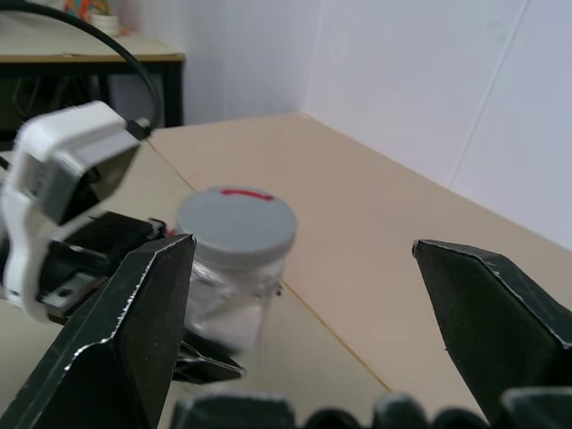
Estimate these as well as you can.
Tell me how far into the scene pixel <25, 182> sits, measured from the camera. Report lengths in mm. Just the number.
138
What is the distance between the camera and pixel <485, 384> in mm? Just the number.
74
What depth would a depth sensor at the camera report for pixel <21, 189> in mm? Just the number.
140
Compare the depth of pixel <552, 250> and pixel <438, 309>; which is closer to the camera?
pixel <438, 309>
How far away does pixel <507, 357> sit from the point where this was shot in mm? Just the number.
67
